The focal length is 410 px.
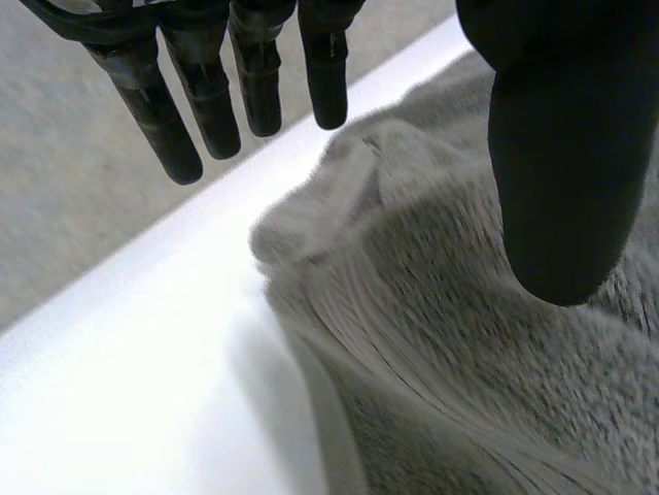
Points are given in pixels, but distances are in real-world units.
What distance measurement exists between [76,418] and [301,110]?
0.539 m

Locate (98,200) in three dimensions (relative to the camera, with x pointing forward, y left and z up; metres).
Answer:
(0.562, 0.325, 0.070)

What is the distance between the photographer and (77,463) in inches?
9.52

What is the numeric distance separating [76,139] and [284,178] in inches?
11.66

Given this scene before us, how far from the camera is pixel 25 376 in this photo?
1.258 ft

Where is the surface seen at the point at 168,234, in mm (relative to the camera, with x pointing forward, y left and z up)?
(517, 208, 21)

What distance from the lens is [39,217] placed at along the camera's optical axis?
534mm

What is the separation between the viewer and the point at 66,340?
401mm

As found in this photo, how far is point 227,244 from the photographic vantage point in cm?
39.5

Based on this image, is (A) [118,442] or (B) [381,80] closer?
(A) [118,442]

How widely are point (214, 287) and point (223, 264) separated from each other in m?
0.032

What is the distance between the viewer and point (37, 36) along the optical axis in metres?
0.483

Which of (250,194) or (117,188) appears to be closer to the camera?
(250,194)

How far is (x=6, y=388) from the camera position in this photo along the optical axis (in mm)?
383

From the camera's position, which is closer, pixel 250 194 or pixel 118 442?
pixel 118 442

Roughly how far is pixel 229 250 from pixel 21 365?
0.828ft

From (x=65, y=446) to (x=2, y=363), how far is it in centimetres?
26.7

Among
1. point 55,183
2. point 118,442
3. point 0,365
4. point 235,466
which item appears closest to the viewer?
point 235,466

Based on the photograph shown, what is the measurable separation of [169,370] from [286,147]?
38.1 centimetres

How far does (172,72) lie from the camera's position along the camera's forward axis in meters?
0.556

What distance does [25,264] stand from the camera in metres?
0.540

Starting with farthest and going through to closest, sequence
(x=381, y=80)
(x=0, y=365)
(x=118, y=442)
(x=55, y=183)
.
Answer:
(x=381, y=80), (x=55, y=183), (x=0, y=365), (x=118, y=442)

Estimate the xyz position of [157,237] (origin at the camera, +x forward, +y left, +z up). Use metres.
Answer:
(0.536, 0.231, 0.018)
